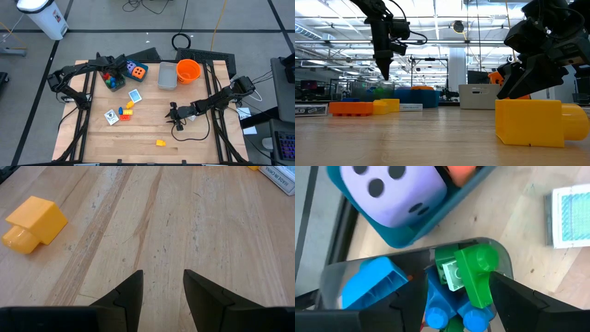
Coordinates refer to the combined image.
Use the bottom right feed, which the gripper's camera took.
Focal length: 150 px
For the green plastic brick near (x=477, y=274), what's the left/right correction for the gripper?
1: left: 2.2 centimetres
2: right: 2.2 centimetres
-> 2
What's the along-axis gap between the gripper tips and the green plastic brick near (x=477, y=274)?
1: 5.0 centimetres
2: 3.1 centimetres
-> 2
